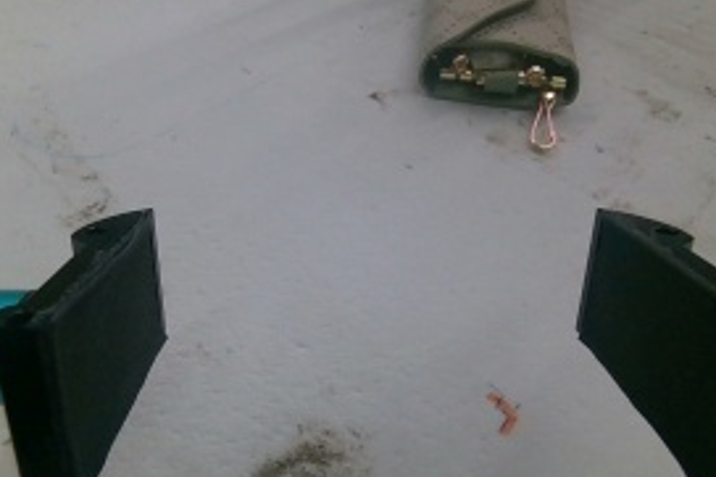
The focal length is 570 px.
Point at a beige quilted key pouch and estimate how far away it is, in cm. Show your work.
Position in the image: (496, 46)
Edge pixels: (428, 29), (571, 48)
Size in pixels = sqrt((571 - 428)^2 + (48 - 29)^2) = 144 px
Physical size ≈ 5.6 cm
Depth = focal length * physical size / size in pixels = 570 * 5.6 / 144 = 22.2 cm
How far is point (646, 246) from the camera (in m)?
0.089
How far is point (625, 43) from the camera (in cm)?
27.0
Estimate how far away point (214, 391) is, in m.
0.147
